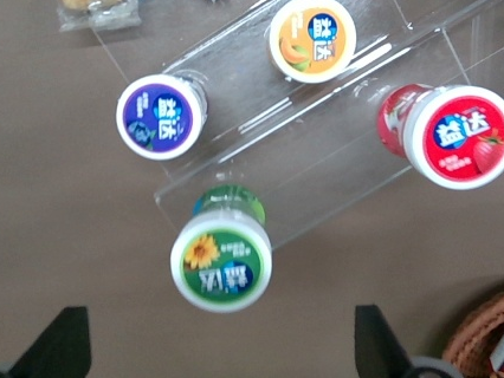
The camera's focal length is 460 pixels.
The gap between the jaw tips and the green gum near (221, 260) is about 9 centimetres.
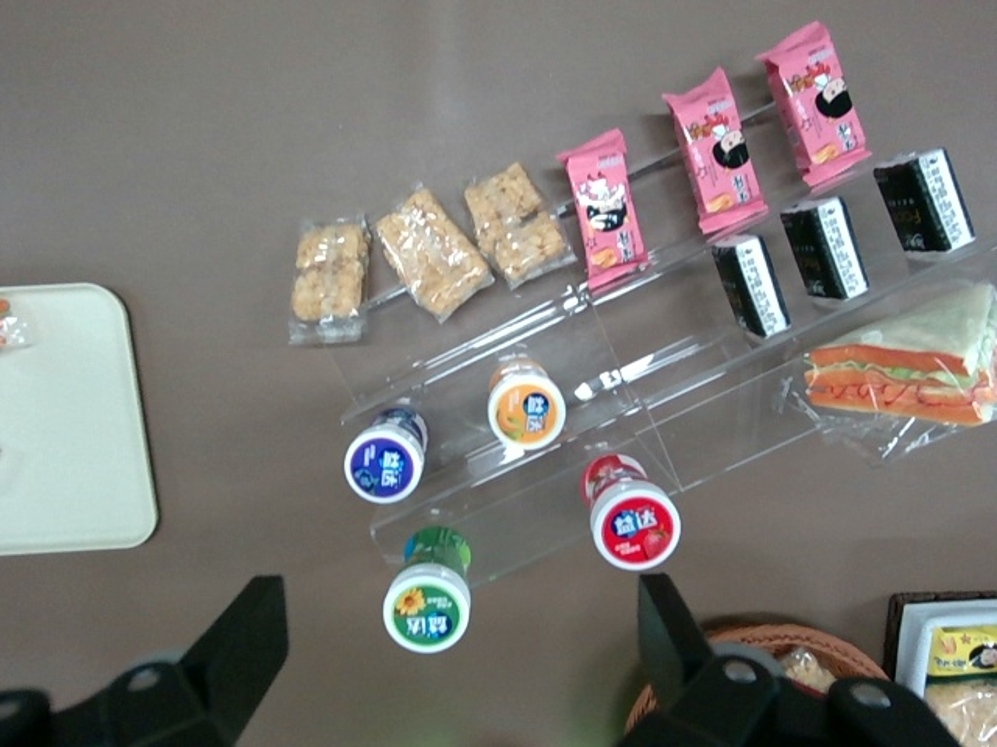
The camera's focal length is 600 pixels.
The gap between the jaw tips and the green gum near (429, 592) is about 24 centimetres.
